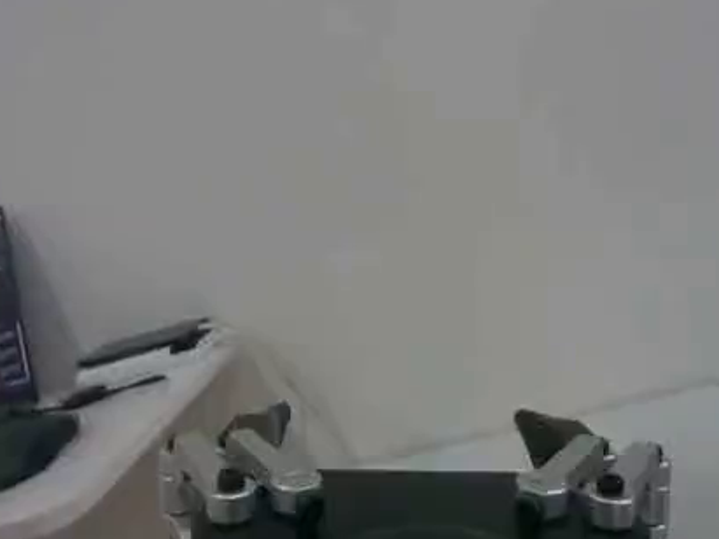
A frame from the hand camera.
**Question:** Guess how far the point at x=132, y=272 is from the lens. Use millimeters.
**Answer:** about 752 millimeters

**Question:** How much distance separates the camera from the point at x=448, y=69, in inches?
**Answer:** about 24.9 inches

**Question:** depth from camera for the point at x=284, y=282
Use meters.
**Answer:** about 0.722 meters

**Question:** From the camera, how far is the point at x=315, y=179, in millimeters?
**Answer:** about 687 millimeters

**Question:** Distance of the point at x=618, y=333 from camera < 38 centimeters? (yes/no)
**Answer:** no

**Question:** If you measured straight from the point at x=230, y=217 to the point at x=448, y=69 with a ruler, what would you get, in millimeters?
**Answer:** about 312 millimeters

